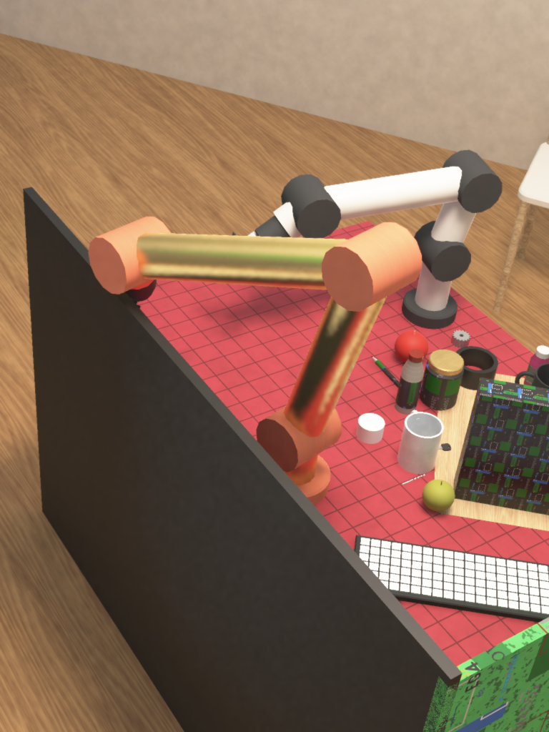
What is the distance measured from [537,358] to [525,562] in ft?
1.780

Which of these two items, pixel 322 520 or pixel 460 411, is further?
pixel 460 411

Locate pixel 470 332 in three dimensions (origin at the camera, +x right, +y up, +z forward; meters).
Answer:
(0.454, 0.077, 2.612)

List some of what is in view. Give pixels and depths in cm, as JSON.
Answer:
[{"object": "jar", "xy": [442, 379], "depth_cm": 232.4}, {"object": "gear", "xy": [460, 339], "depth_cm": 255.2}]

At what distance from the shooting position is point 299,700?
1.892 m

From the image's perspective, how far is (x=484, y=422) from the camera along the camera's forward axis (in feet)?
6.728

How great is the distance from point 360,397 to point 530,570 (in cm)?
55.0

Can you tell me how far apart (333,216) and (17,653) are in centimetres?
122.3

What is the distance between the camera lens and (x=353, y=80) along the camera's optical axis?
4.716 meters

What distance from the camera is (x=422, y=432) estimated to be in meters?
2.251

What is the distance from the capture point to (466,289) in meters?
3.914

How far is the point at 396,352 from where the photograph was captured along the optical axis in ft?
8.144

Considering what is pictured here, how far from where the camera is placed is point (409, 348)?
245.5cm

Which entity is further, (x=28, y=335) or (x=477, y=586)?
(x=28, y=335)

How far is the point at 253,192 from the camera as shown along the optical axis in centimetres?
430.8

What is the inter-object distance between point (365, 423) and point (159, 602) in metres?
0.574

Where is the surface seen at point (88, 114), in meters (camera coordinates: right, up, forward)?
(-0.773, 1.050, 4.701)

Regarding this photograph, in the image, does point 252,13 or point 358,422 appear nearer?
point 358,422
